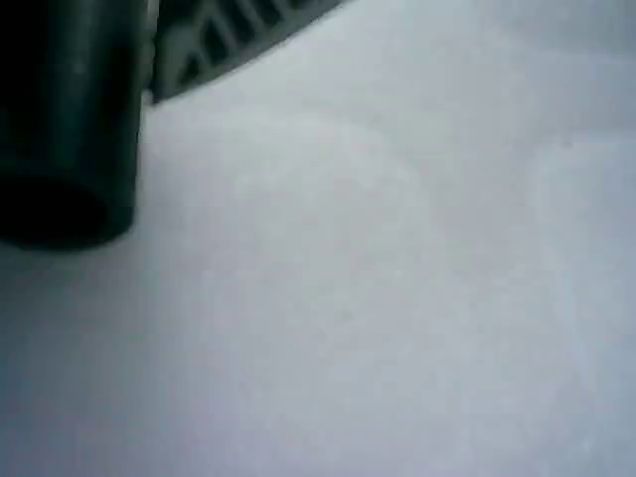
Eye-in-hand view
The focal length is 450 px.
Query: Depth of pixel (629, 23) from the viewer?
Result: 12.1 cm
